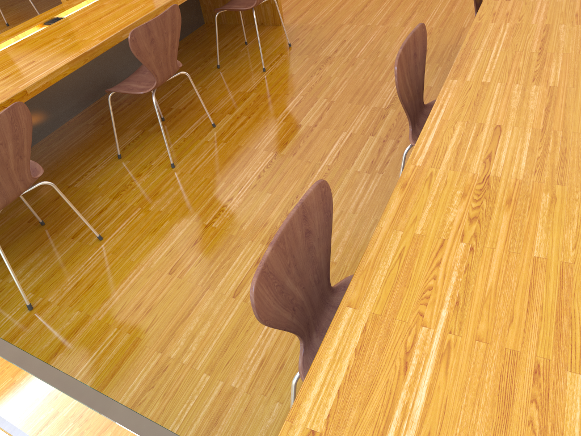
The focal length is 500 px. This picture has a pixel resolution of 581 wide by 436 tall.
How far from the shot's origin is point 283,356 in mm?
1631

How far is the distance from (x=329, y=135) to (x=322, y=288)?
5.01ft

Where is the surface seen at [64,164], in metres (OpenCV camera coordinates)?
(-1.24, -0.29, 2.76)

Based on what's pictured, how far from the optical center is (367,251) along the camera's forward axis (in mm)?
1092

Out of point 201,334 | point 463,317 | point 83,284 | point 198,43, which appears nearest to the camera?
point 463,317

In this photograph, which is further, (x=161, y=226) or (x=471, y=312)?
(x=161, y=226)

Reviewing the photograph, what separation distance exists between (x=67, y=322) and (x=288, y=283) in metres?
1.17

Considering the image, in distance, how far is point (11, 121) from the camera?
1733 millimetres

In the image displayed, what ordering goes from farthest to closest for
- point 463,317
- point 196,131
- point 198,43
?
point 198,43 > point 196,131 > point 463,317

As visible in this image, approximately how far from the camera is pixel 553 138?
1315mm

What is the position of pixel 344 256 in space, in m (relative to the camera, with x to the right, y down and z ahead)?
(0.21, 0.15, 1.94)

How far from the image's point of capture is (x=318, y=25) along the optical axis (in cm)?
385

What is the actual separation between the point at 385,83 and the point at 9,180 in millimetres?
2073

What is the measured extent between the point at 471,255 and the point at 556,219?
0.72 ft

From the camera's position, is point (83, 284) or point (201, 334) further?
point (83, 284)

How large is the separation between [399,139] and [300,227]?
154 cm

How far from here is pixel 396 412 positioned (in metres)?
0.81

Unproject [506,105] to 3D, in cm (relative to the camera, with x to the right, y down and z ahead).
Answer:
(63, -33, 147)

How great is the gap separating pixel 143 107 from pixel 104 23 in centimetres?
65

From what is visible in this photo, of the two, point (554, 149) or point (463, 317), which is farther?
point (554, 149)

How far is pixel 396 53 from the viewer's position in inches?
129

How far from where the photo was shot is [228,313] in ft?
5.91

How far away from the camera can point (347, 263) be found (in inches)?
75.1
